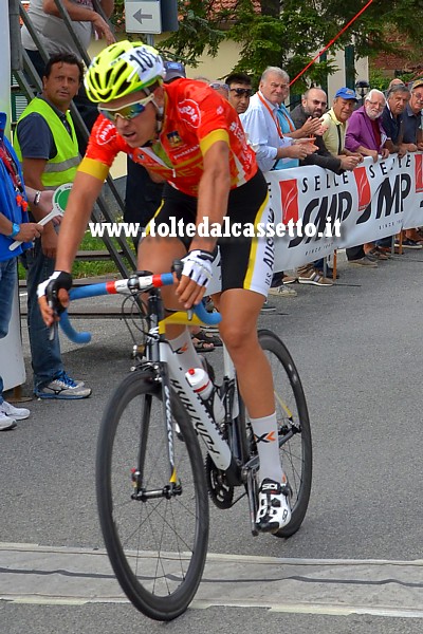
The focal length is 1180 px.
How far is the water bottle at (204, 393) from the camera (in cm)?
448.4
